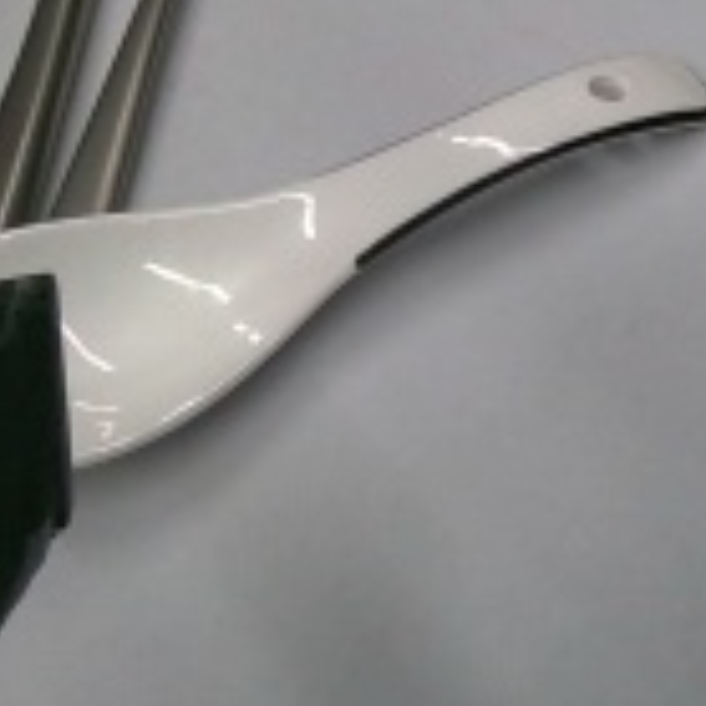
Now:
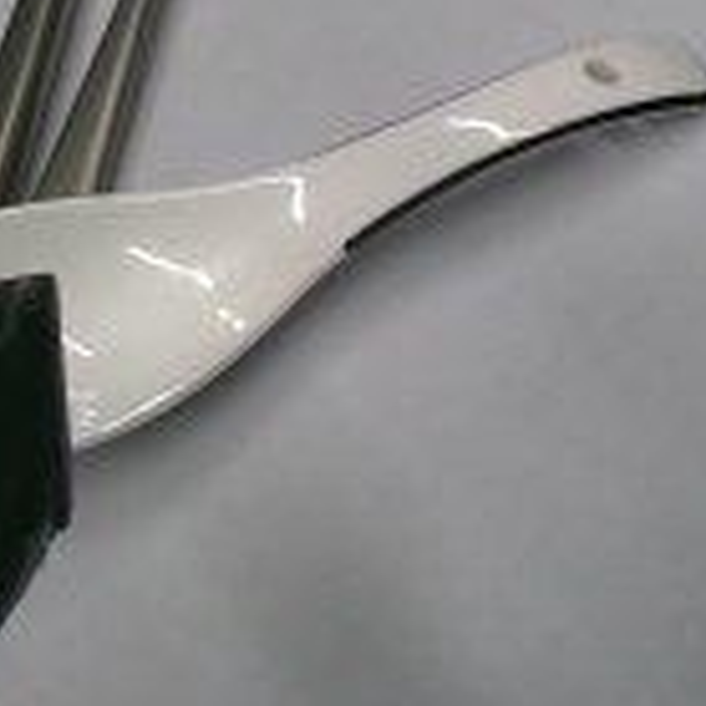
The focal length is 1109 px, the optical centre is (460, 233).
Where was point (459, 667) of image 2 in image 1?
[473, 672]
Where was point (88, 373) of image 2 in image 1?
[110, 387]
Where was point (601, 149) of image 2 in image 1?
[606, 165]
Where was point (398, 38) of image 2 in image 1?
[405, 57]
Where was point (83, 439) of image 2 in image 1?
[106, 449]
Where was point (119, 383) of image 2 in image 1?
[139, 396]
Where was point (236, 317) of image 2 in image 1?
[252, 331]
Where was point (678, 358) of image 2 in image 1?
[682, 368]
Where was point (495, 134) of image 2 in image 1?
[501, 150]
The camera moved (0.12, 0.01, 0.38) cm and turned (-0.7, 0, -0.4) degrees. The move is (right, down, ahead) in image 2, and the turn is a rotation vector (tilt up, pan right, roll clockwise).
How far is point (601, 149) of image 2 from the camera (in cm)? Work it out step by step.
Same point in image 1: (606, 165)
Lens distortion: small
Without the rotation = (606, 165) rotated by (0.7, 0, 0.4) degrees = (607, 152)
Disparity in x = 607 - 601 = 6 px, too small to triangulate
Depth by eye ~ 17.7 cm
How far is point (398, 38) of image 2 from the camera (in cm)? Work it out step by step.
Same point in image 1: (405, 57)
Lens distortion: small
Without the rotation = (405, 57) rotated by (0.7, 0, 0.4) degrees = (406, 43)
Disparity in x = 406 - 398 = 8 px, too small to triangulate
Depth by eye ~ 20.1 cm
